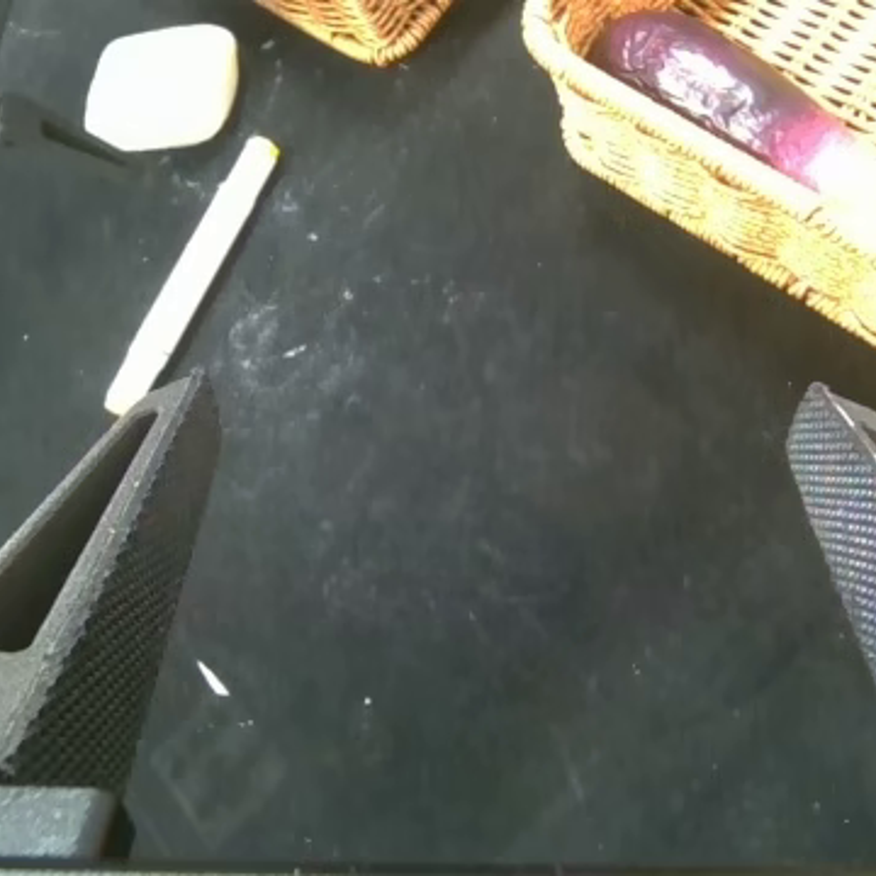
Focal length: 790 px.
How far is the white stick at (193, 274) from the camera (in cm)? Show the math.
True span ≈ 15.4 cm
Endpoints: (116, 411), (268, 142)
Span in the image = √((268 - 116)² + (411 - 142)²) = 309 px
Distance = focal length × true span / span in the image = 790 × 15.4 / 309 = 39.4 cm
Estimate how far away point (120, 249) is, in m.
0.424
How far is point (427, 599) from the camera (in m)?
0.317
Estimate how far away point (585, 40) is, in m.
0.292
